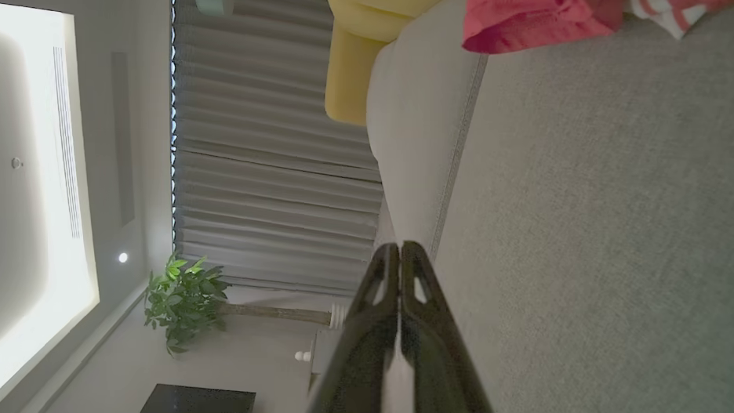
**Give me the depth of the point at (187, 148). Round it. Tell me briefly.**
Its depth is about 3.8 meters.

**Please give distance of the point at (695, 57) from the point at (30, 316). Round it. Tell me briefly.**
Somewhere around 3.6 meters.

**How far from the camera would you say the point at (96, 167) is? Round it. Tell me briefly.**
The depth is 3.1 meters.

